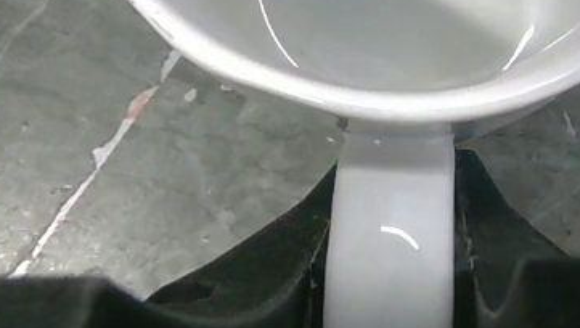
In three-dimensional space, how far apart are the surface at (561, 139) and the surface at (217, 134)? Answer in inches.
3.5 inches
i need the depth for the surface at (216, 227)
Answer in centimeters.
18.4 centimeters
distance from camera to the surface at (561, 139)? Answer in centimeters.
17.8 centimeters
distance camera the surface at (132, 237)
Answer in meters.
0.185 meters
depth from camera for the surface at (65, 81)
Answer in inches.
7.2 inches
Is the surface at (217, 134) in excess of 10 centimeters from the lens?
Yes
